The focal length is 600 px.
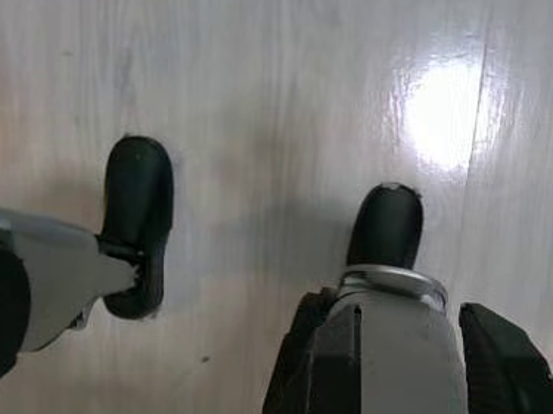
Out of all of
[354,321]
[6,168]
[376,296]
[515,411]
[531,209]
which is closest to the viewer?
[515,411]

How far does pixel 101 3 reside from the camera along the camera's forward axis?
2.089ft

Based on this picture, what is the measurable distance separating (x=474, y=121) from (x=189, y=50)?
0.974ft

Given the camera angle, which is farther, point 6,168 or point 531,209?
point 6,168

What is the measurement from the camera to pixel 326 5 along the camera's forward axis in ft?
1.960

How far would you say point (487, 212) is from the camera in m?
0.607

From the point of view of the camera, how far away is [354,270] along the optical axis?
314 mm

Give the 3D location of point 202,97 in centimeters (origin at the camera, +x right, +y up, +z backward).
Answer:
(-7.3, 11.1, -63.6)

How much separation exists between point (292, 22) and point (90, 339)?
1.342 ft

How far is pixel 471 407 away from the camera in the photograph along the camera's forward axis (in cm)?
9.4

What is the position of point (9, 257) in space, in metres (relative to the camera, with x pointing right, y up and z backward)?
(-0.148, -0.029, -0.354)

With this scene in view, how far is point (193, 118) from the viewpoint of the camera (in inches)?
25.20

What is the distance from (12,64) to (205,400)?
16.19 inches

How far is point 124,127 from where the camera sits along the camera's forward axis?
0.654 metres

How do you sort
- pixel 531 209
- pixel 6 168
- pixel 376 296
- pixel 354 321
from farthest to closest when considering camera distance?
pixel 6 168
pixel 531 209
pixel 376 296
pixel 354 321

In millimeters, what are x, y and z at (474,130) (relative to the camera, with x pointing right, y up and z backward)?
(203, 79, -599)

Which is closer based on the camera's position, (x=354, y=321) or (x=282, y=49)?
(x=354, y=321)

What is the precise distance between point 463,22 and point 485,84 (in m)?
0.065

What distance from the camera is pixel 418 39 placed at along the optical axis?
0.585 metres

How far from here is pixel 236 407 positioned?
677 millimetres

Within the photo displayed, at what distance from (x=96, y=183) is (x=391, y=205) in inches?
12.38

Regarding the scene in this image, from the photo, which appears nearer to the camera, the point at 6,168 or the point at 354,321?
the point at 354,321

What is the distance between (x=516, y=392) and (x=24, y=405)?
0.747 m
